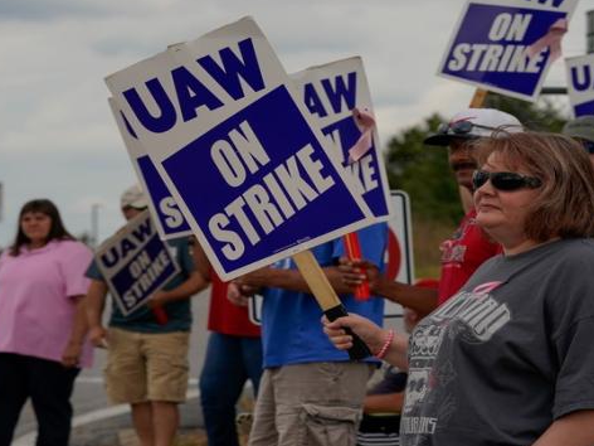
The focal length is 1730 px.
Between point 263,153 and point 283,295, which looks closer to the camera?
point 263,153

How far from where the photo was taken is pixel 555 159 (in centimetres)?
414

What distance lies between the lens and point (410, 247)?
27.7ft

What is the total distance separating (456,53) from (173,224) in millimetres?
2551

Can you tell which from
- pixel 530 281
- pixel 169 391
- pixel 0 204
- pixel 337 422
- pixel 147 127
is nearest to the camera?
pixel 530 281

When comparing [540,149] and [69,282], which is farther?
[69,282]

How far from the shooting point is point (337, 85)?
21.8 ft

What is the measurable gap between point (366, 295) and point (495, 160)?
194 cm

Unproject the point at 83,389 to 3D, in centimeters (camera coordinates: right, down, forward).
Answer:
(-183, 143, 1492)

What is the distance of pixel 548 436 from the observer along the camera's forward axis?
3923 millimetres

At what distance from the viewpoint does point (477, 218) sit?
422cm

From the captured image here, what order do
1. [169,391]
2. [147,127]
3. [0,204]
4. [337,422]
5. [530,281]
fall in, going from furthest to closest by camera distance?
[0,204] → [169,391] → [337,422] → [147,127] → [530,281]

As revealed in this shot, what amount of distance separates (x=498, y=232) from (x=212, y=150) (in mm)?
971

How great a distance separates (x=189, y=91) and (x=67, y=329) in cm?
524

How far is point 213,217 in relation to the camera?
4.78 m

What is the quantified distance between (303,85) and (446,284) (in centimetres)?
144

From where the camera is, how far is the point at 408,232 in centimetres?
854

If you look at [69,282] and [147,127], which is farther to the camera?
[69,282]

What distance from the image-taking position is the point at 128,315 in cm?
977

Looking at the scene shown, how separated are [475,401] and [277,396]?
2.89 meters

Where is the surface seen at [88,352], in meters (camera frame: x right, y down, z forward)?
(-1.19, 0.74, 9.93)

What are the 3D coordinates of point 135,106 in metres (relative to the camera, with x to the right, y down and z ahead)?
(-0.45, -0.32, 4.82)

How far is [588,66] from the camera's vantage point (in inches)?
478
